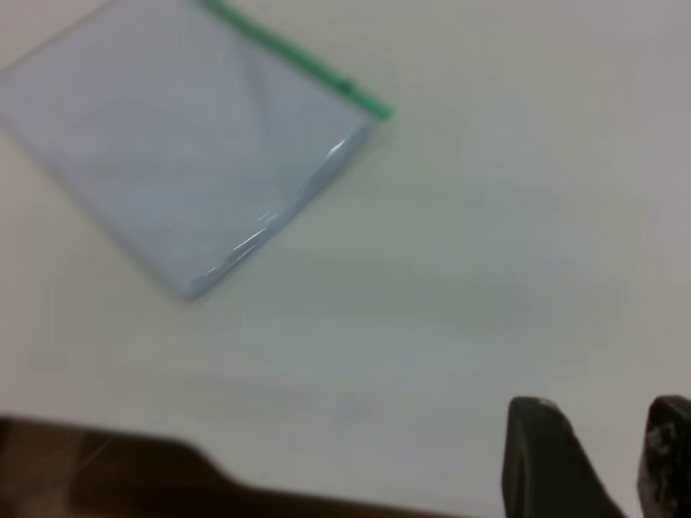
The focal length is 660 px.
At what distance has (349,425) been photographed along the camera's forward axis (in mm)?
467

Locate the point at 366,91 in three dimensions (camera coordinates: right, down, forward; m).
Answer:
(0.024, -0.156, 0.593)

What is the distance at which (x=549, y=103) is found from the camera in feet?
1.889

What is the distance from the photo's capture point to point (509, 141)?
0.561 meters

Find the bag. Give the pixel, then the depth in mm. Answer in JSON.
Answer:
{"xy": [184, 141], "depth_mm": 580}

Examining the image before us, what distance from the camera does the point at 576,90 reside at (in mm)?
580

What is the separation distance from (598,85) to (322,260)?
0.956ft

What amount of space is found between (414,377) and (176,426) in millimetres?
175

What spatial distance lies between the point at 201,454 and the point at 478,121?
35.5 cm

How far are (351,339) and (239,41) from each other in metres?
0.317

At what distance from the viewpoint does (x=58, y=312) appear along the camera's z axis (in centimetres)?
51.9

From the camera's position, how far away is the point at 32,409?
487mm

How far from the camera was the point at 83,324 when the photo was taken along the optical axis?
1.686ft

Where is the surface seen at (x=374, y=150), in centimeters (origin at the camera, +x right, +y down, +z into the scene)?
(3.0, -9.8, 56.5)

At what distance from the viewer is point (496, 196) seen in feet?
1.768
